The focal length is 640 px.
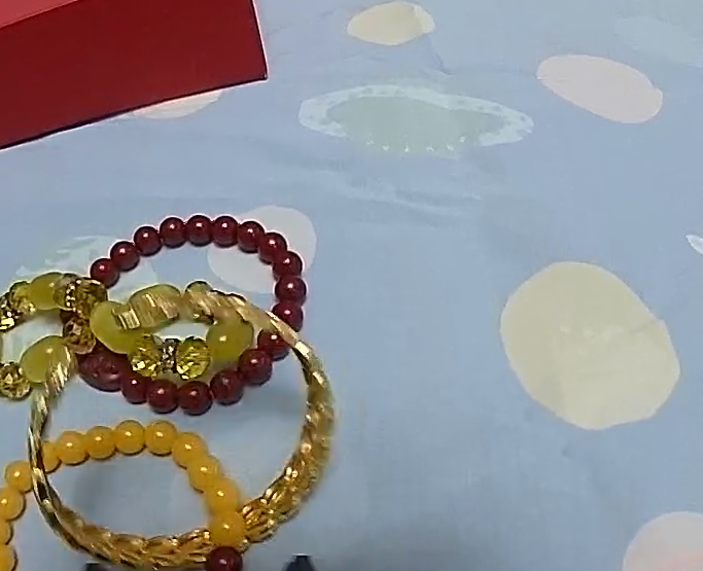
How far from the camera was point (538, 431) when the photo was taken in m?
0.135

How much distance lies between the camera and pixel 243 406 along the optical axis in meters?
0.141

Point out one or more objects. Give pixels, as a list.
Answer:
- wide gold bangle (308, 445)
- red bead bracelet (287, 276)

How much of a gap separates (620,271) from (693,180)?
0.055 metres

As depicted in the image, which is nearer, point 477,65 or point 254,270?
point 254,270

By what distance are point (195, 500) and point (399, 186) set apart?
4.07 inches

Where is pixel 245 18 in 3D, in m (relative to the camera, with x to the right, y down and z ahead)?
(-0.030, -0.090, 0.198)

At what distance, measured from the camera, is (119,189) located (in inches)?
7.46

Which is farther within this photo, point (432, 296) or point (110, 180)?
point (110, 180)

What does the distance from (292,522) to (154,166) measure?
12.3 cm

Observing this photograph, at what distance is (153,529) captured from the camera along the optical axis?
4.83 inches

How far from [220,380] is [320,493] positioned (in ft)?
0.114

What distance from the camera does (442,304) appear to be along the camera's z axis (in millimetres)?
156

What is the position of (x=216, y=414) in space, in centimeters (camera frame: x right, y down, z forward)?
(-3.0, 2.9, 14.0)

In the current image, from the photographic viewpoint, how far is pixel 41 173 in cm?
19.9

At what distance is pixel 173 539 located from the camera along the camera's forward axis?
12.0 centimetres

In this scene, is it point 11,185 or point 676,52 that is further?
point 676,52

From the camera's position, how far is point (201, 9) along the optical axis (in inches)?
7.56
